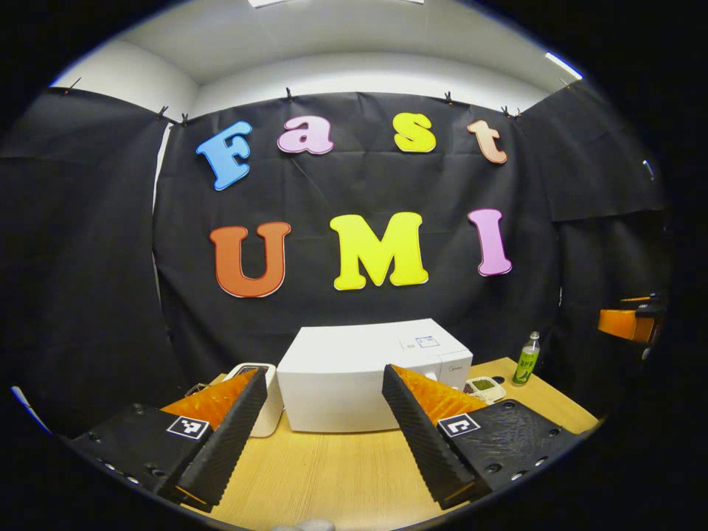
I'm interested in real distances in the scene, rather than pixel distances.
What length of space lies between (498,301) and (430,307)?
0.30 meters

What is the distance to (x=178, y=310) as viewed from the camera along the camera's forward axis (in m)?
0.70

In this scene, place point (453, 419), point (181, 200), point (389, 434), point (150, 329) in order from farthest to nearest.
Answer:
point (181, 200)
point (150, 329)
point (389, 434)
point (453, 419)

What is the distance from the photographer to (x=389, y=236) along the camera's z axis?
2.612 ft

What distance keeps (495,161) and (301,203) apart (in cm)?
85.3

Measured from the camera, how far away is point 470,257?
30.74 inches

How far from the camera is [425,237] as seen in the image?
0.81 m

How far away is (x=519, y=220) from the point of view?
2.584 ft

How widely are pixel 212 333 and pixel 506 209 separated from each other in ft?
4.10

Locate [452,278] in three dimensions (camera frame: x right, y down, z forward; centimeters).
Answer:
(35.0, 5.0, 78.5)

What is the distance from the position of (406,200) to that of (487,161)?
45.6 cm

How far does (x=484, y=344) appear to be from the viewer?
788 millimetres

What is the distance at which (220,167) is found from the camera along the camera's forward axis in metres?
0.73

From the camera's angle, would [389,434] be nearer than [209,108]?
Yes

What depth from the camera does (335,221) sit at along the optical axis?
78.1 cm

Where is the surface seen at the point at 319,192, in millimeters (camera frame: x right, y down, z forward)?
(-115, -288, 779)

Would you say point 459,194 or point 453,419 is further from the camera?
point 459,194

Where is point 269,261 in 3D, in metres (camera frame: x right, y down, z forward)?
(-0.282, -0.016, 0.752)

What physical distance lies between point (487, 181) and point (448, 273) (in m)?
0.47

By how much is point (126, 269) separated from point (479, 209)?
1307 millimetres

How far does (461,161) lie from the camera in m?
0.80

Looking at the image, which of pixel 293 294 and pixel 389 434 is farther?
pixel 293 294

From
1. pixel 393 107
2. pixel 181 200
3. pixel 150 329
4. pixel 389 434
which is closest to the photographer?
pixel 389 434
